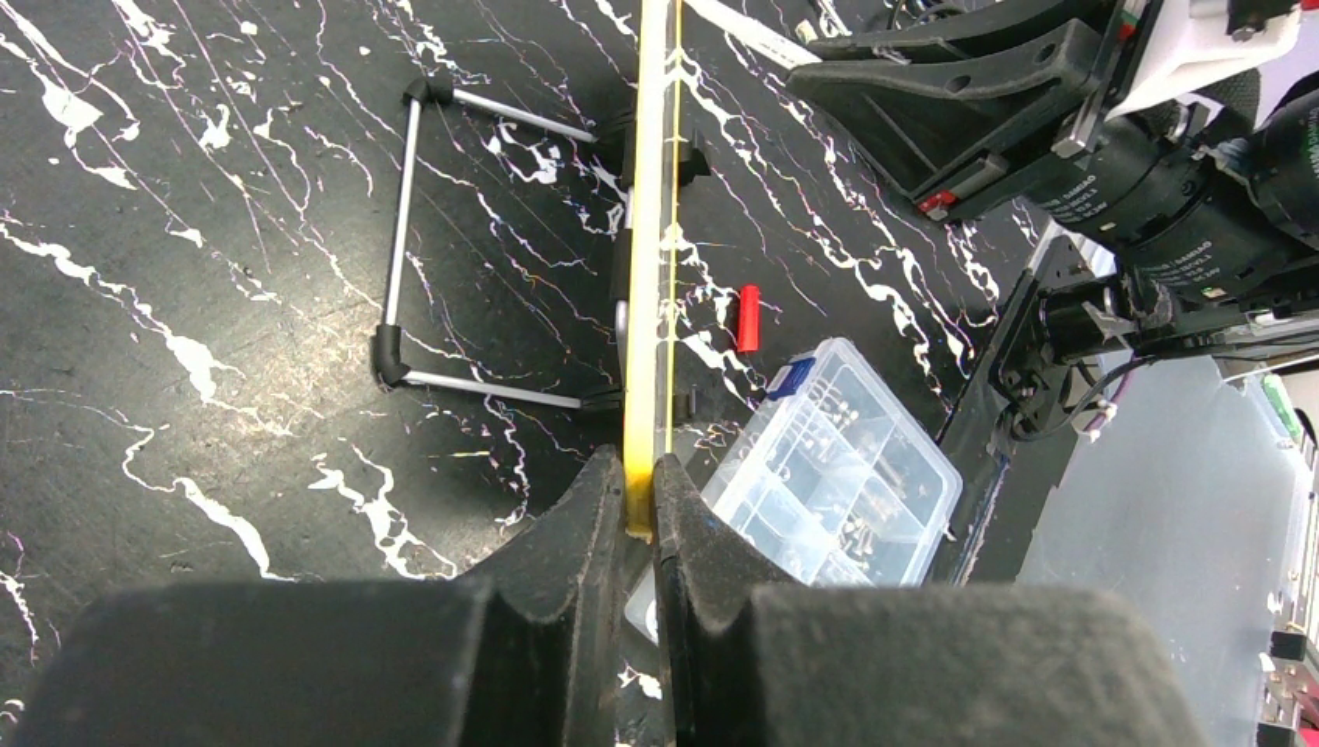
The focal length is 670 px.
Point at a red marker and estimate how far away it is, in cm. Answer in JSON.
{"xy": [748, 302], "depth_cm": 40.7}
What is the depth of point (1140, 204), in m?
0.26
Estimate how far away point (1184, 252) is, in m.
0.27
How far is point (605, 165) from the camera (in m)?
0.38
